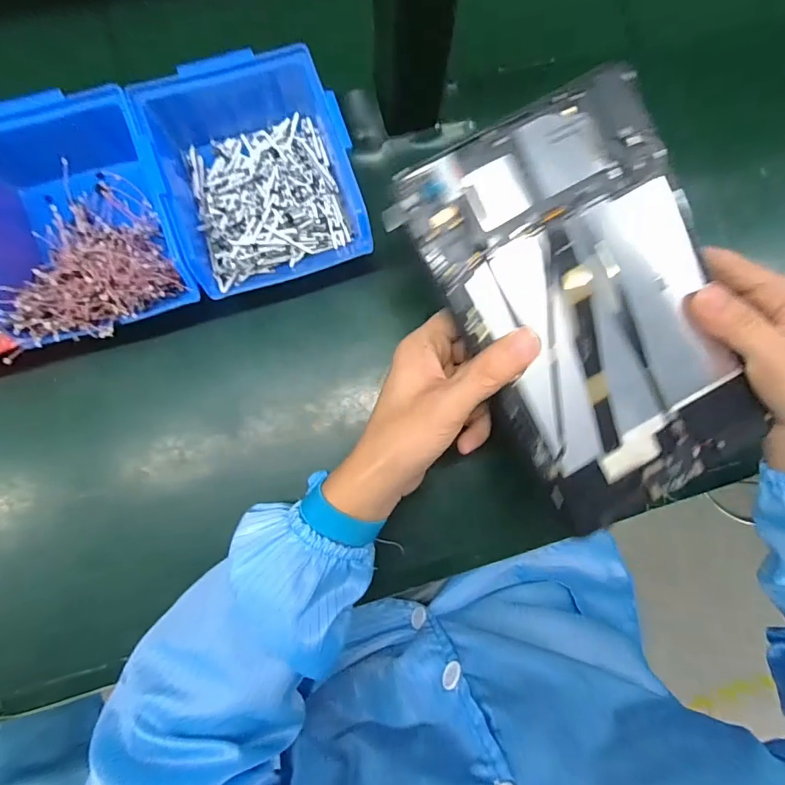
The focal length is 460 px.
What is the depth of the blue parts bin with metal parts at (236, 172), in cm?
33.1
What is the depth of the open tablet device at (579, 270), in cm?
27.2
